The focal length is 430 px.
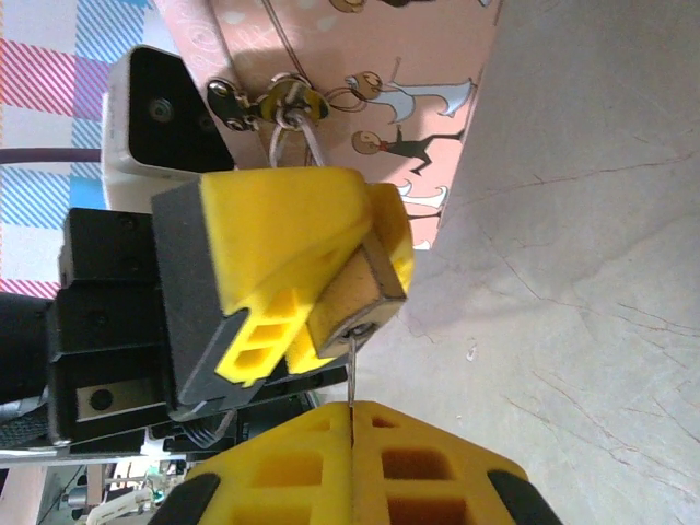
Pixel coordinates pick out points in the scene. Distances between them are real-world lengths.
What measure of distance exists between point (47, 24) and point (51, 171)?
0.204 m

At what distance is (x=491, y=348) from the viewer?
21.0 cm

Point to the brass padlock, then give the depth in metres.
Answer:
[363,280], 0.092 metres

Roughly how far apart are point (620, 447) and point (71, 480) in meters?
1.105

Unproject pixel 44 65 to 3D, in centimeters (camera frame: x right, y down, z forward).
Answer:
(-43.3, -28.6, 61.3)

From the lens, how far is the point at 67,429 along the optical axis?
0.115 metres

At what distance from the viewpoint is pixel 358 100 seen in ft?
0.404

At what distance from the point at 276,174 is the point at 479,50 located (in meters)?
0.060

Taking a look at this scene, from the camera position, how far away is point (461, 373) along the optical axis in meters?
0.231

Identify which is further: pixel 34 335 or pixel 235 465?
pixel 34 335

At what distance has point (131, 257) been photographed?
131mm

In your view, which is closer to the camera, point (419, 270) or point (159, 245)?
point (159, 245)

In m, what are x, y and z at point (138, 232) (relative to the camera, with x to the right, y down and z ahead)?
(-0.065, -0.010, 0.135)

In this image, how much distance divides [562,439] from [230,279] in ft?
0.484

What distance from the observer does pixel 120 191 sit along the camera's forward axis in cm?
15.6

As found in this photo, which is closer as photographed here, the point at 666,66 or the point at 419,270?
the point at 666,66

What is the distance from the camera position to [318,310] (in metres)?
0.102

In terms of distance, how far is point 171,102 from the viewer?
15.2 centimetres

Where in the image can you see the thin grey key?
(352, 372)
